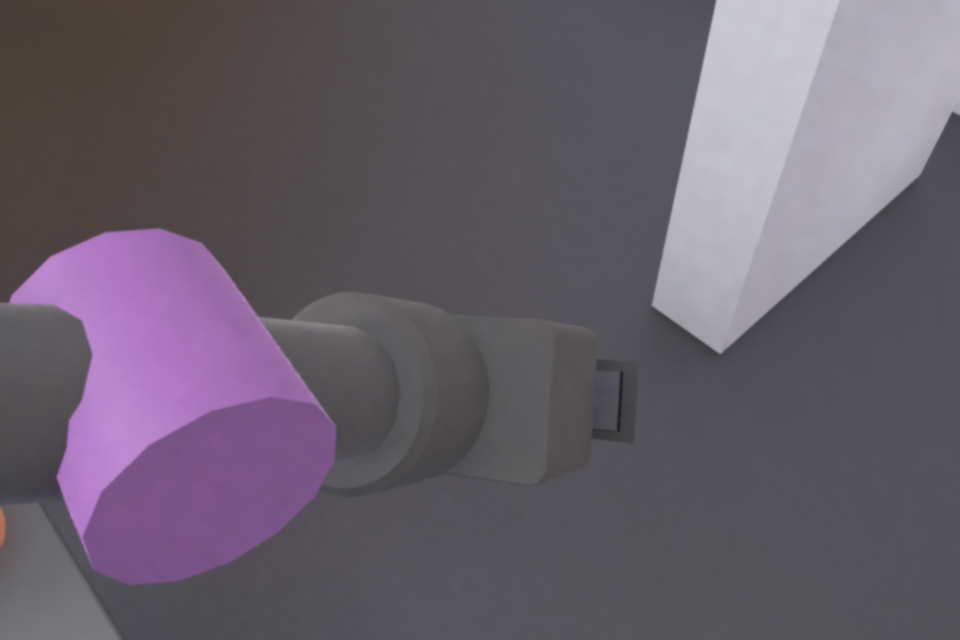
how far past the spot at (300, 346) is the spot at (39, 134), depth-wise
Answer in a sentence.
I'd say 186.8 cm.
how far past the spot at (245, 413) is the spot at (1, 546), depth-wise
Answer in a sentence.
I'd say 52.8 cm.
how far past the spot at (417, 371) is the spot at (535, 226), depth-wise
Answer in a sentence.
I'd say 157.3 cm.
Is the spot at (773, 323) nearer than 400 cm to the camera or not? Answer yes or no.
yes
